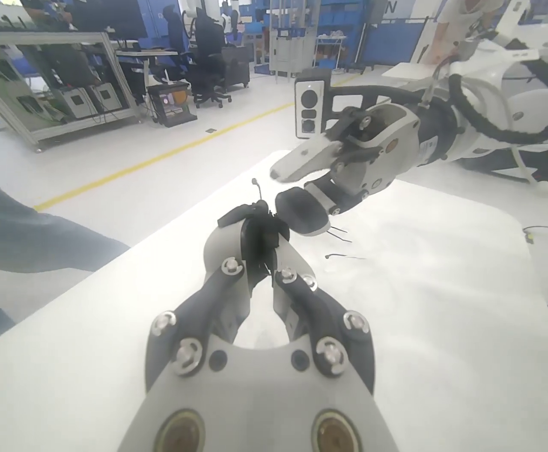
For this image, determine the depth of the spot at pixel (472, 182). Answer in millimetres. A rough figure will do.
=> 1695 mm
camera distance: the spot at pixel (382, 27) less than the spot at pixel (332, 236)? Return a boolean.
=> false
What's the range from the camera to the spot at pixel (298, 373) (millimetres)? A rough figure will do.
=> 55 mm
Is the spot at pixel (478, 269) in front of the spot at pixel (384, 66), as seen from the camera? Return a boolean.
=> true
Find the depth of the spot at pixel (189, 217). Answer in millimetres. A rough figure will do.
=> 414 mm
